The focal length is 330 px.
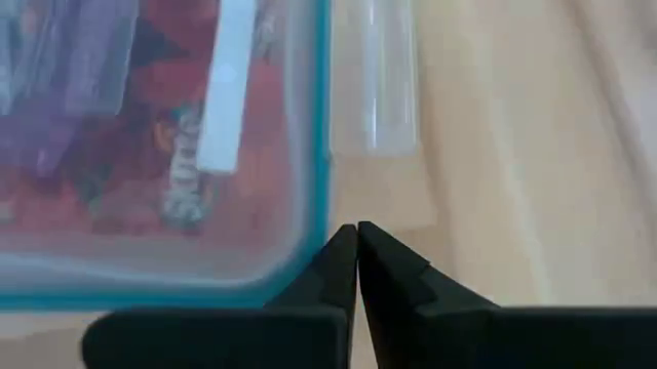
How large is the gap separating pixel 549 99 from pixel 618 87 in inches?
1.84

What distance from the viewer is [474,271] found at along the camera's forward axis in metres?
0.17

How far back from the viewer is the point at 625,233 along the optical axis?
0.593 ft

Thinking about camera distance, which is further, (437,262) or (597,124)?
(597,124)

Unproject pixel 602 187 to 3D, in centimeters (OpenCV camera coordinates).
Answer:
(15.5, 0.2, 18.6)

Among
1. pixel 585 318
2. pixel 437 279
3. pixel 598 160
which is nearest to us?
pixel 585 318

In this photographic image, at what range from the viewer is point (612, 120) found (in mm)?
197

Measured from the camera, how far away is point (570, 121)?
195mm

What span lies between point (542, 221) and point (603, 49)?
0.12m

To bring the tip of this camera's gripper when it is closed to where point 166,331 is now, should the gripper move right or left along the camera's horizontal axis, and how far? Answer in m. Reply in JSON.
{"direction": "left", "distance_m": 0.027}

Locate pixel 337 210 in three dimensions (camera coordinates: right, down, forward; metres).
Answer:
(0.005, 0.013, 0.172)

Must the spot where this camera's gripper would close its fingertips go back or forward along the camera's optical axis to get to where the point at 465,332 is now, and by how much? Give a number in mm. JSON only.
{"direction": "back", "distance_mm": 66}

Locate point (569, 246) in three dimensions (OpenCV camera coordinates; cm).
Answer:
(12.9, 3.3, 17.7)

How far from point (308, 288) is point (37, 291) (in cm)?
16.1

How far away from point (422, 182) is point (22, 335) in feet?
0.66

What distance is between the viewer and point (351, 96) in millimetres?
186

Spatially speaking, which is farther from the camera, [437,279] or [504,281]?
[504,281]

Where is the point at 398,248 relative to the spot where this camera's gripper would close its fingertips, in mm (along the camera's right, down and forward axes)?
(8, -2, -24)

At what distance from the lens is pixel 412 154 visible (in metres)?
0.18

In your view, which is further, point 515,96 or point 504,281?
point 515,96

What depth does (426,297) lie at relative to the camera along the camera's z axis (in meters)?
0.06

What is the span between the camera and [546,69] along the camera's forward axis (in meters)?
0.20

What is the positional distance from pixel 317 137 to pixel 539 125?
129 millimetres

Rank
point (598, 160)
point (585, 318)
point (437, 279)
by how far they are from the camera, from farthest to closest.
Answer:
point (598, 160)
point (437, 279)
point (585, 318)

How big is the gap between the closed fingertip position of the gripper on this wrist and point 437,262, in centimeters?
7.9

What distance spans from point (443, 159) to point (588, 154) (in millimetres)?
87

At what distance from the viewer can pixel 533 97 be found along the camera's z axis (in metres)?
0.20
